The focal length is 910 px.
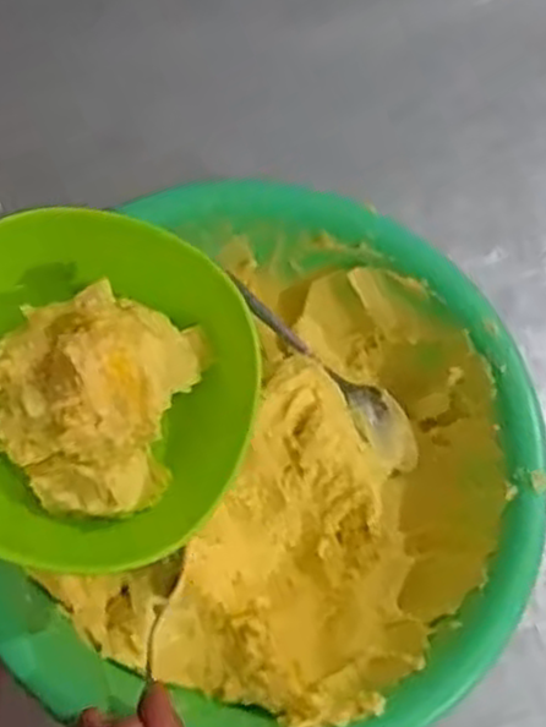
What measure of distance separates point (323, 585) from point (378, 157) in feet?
1.085

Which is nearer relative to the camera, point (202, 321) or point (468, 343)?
point (202, 321)

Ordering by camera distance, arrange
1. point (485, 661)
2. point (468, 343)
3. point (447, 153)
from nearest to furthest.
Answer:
point (485, 661) < point (468, 343) < point (447, 153)

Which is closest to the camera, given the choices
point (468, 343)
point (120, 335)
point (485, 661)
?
point (120, 335)

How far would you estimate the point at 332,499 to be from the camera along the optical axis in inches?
21.11

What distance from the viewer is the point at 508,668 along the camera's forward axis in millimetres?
574

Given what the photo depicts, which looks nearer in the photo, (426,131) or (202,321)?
(202,321)

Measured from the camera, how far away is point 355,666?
1.613ft

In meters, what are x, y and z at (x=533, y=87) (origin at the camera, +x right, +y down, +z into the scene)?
(0.203, -0.215, 0.705)

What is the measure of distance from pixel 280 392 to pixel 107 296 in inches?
5.54

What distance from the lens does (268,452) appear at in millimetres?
534

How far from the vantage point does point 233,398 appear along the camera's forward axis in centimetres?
43.5

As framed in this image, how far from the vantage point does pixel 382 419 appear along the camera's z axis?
1.814ft

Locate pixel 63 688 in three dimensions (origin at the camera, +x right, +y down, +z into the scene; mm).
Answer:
(-104, 160, 454)

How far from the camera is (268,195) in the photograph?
52.7 centimetres

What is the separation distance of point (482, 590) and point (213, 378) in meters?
0.178

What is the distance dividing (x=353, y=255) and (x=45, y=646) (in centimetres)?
27.6

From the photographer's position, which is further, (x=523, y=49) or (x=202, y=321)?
(x=523, y=49)

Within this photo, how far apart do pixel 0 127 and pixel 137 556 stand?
1.414 feet

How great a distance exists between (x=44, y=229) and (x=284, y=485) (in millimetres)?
213

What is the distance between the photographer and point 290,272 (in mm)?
574

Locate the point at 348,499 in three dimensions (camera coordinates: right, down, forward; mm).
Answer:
(43, 79, 536)

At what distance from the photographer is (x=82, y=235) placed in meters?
0.431
